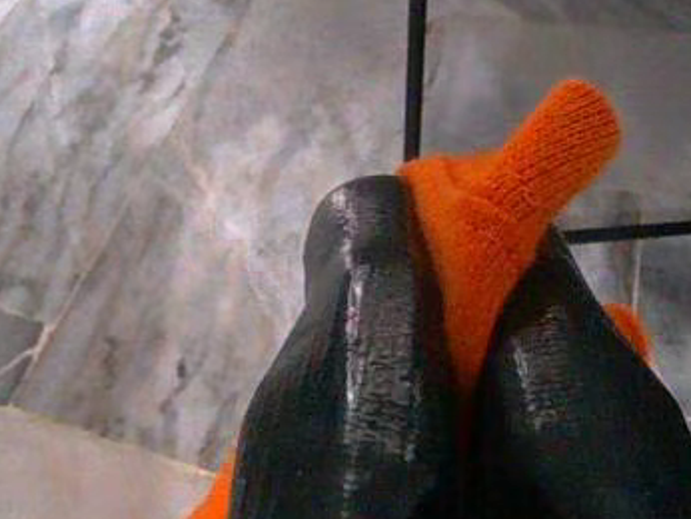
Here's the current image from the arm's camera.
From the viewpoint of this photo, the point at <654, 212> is 985 millimetres away.
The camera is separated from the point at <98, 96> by 1041 millimetres.
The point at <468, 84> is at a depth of 1079 millimetres.
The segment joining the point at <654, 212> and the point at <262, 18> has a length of 596 millimetres.
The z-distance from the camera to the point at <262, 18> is 1126 millimetres.
